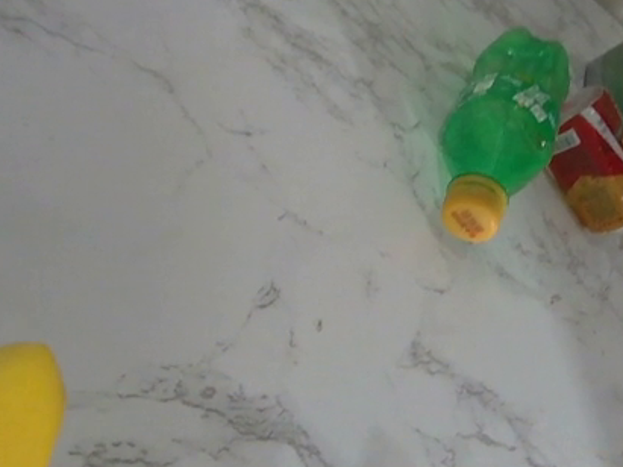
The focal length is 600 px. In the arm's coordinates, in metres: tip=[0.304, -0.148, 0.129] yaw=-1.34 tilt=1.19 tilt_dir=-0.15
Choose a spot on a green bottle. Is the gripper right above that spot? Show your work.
Green bottle: at (507, 122)
Spot straight below the gripper: (82, 438)
Error right in the image ≈ 0.165 m
Error up in the image ≈ 0.169 m
Image right, in the arm's axes = (cos(yaw), sin(yaw)) = (cos(-1.34), sin(-1.34)) = (0.229, -0.973)
Image up, in the arm's axes = (-sin(yaw), cos(yaw)) = (0.973, 0.229)
Move = error right × image right + error up × image up = 0.165 × (0.229, -0.973) + 0.169 × (0.973, 0.229) = (0.202, -0.122) m
Goal = tip + move = (0.304, -0.148) + (0.202, -0.122) = (0.506, -0.270) m
Length of the move = √(0.202² + (-0.122)²) = 0.236 m
Lined up (within 0.02 m)? 0.236 ≥ 0.02, so no
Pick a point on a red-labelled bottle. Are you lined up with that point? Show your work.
Red-labelled bottle: at (601, 156)
Spot straight below the gripper: (82, 438)
Error right in the image ≈ 0.284 m
Error up in the image ≈ 0.202 m
Image right, in the arm's axes = (cos(yaw), sin(yaw)) = (cos(-1.34), sin(-1.34)) = (0.229, -0.973)
Image up, in the arm's axes = (-sin(yaw), cos(yaw)) = (0.973, 0.229)
Move = error right × image right + error up × image up = 0.284 × (0.229, -0.973) + 0.202 × (0.973, 0.229) = (0.262, -0.230) m
Goal = tip + move = (0.304, -0.148) + (0.262, -0.230) = (0.566, -0.378) m
Length of the move = √(0.262² + (-0.230)²) = 0.349 m
Lined up (within 0.02 m)? 0.349 ≥ 0.02, so no
